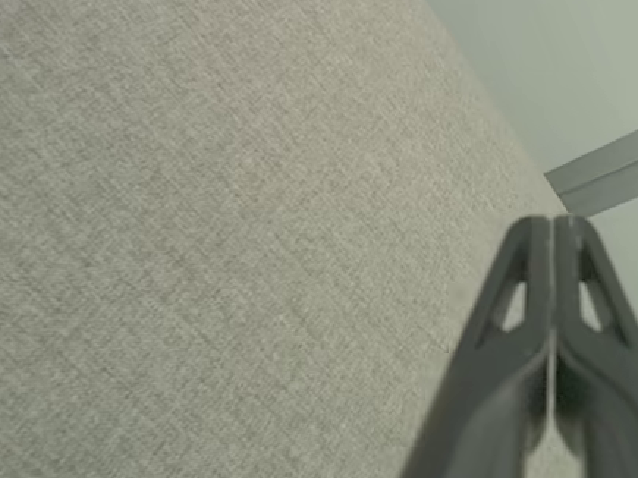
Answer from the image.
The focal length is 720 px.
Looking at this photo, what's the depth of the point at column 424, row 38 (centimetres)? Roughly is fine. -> It's about 39 centimetres away.
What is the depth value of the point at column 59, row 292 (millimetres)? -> Roughly 189 millimetres.
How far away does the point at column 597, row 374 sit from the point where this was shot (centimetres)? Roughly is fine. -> Estimated at 7 centimetres.
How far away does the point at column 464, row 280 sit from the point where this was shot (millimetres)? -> That's 309 millimetres.
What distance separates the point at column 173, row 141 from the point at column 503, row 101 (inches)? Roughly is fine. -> The distance is about 23 inches.
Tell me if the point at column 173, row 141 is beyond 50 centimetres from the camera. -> Nope
